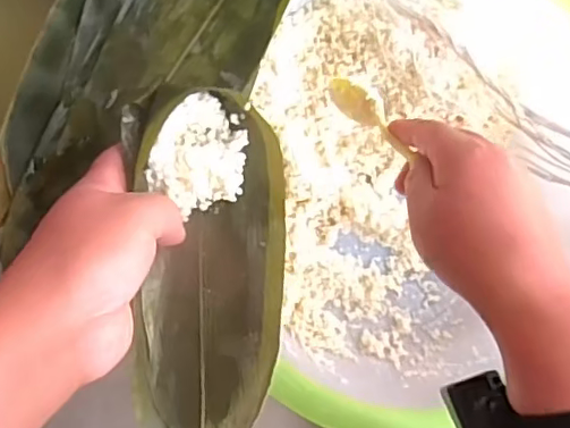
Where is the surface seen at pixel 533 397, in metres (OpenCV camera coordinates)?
(0.123, 0.092, 0.329)

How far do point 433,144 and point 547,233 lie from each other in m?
0.084

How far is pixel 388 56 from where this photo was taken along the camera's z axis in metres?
0.493

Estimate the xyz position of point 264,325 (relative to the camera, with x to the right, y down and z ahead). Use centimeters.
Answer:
(-1.0, 5.6, 31.7)

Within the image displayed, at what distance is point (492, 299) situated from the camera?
1.112 ft

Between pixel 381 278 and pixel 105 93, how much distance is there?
11.11 inches

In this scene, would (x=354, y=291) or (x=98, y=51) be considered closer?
(x=98, y=51)

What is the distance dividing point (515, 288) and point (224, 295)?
14.7 centimetres

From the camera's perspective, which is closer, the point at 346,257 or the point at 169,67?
the point at 169,67

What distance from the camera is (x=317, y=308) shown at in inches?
20.76

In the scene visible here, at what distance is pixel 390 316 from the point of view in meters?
0.549

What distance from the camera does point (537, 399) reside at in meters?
0.327

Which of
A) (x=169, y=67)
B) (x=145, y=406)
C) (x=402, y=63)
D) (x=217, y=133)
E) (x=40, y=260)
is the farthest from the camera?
(x=402, y=63)

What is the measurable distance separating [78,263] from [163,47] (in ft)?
0.642

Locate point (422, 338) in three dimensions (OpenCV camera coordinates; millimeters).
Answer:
(115, 106, 547)

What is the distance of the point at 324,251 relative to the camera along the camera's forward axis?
0.539 m

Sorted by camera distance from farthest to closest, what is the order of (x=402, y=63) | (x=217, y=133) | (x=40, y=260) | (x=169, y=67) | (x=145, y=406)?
(x=402, y=63), (x=169, y=67), (x=217, y=133), (x=145, y=406), (x=40, y=260)

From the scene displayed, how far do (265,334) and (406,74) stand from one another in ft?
0.892

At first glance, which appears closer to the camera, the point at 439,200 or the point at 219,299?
the point at 219,299

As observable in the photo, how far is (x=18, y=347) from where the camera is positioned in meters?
0.243

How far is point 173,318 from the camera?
1.096 feet

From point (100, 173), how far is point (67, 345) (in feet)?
0.317

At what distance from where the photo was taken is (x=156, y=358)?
1.062 ft
